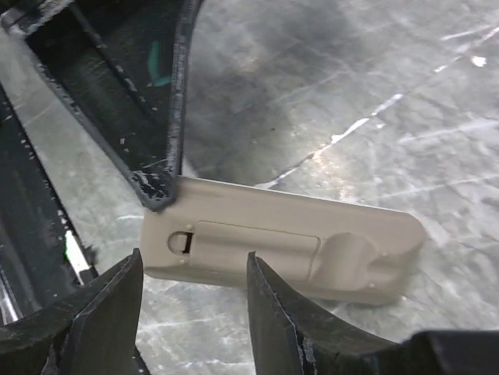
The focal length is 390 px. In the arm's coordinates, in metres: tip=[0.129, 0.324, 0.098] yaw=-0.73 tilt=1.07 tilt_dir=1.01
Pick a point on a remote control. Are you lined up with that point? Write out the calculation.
Remote control: pixel (279, 247)
Where the gripper would land if it went straight down: (212, 267)
Gap right in the image ≈ 0.030 m
Gap up in the image ≈ 0.009 m
Image right, in the arm's axes = (cos(yaw), sin(yaw)) = (cos(-0.73), sin(-0.73)) = (0.745, -0.667)
Image up, in the arm's axes = (-sin(yaw), cos(yaw)) = (0.667, 0.745)
Move = gap right × image right + gap up × image up = 0.030 × (0.745, -0.667) + 0.009 × (0.667, 0.745) = (0.028, -0.013) m
Goal = tip + move = (0.129, 0.324) + (0.028, -0.013) = (0.157, 0.311) m
Distance to move = √(0.028² + (-0.013)²) = 0.031 m
Lined up (within 0.02 m)? 0.031 ≥ 0.02, so no
